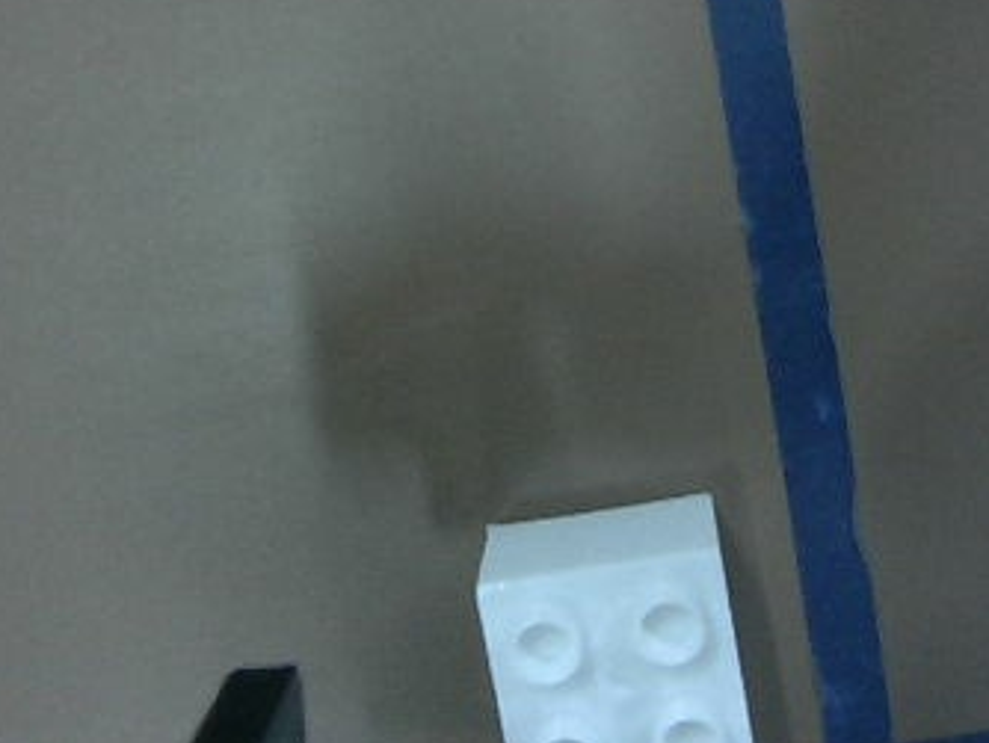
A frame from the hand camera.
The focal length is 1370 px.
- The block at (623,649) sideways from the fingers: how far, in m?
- 0.010 m to the left
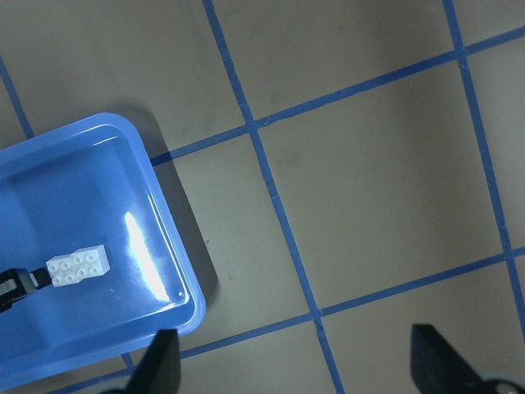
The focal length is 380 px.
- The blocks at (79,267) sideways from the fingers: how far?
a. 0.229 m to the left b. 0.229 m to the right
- a
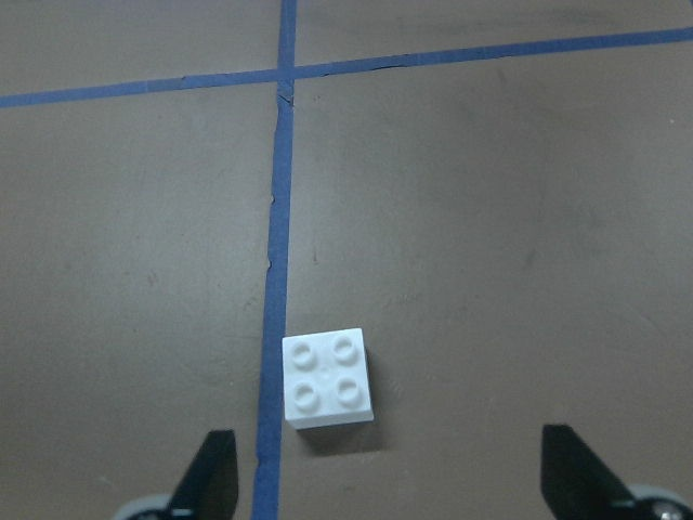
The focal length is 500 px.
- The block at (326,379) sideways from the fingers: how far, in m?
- 0.020 m to the left
